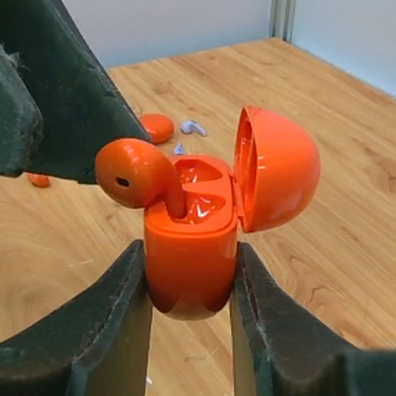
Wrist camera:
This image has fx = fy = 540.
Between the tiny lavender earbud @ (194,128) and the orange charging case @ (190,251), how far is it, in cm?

Roughly 55.0cm

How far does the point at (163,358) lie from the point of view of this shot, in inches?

Roughly 15.2in

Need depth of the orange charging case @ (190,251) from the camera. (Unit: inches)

Roughly 4.3in

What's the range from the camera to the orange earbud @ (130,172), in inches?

Roughly 4.1in

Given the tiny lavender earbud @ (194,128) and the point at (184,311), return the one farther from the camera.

The tiny lavender earbud @ (194,128)

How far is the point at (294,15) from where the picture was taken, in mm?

Roughly 928mm

